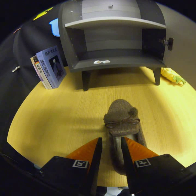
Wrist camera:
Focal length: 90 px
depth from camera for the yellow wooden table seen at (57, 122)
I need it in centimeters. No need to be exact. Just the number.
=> 28
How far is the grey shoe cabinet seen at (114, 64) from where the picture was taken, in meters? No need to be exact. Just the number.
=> 0.26
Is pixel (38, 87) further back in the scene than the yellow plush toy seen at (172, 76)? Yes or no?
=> yes
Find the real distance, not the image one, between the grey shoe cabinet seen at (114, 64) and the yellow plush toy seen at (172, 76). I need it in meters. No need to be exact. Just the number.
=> 0.29
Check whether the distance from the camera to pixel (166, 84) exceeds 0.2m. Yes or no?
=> yes
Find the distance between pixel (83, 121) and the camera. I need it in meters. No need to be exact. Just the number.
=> 0.27
